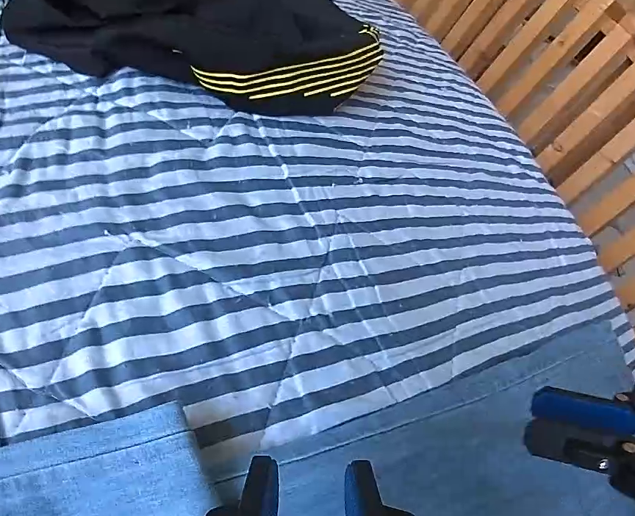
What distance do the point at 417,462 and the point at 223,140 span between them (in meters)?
0.257

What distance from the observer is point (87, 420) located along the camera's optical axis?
182 mm

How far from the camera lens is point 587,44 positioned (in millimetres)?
517

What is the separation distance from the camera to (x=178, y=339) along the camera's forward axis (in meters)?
0.226

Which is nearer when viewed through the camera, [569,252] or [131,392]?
[131,392]

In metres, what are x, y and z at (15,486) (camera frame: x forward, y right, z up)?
(0.147, -0.135, -0.093)

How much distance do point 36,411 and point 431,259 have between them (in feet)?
0.951

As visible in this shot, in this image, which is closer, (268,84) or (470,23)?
(268,84)

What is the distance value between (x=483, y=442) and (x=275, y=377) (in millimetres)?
146

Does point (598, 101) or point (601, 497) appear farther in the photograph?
point (598, 101)

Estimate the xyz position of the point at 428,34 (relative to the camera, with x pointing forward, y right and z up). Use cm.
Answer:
(69.0, 18.5, 38.8)

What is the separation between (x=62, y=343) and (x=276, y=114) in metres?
0.252

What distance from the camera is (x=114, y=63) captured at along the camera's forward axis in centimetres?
32.5

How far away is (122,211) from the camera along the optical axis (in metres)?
0.256

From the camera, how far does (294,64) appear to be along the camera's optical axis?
0.346m

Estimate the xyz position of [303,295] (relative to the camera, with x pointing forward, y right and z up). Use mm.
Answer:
(276, -8, -23)

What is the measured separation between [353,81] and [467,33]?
1.378 feet

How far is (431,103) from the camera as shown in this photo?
1.706ft

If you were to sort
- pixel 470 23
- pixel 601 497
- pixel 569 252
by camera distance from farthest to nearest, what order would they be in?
pixel 470 23 > pixel 569 252 > pixel 601 497

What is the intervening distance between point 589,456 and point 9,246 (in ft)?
1.168

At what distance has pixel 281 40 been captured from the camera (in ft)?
1.164

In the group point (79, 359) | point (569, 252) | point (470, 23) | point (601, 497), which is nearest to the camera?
point (79, 359)

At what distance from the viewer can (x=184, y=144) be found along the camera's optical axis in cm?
30.9
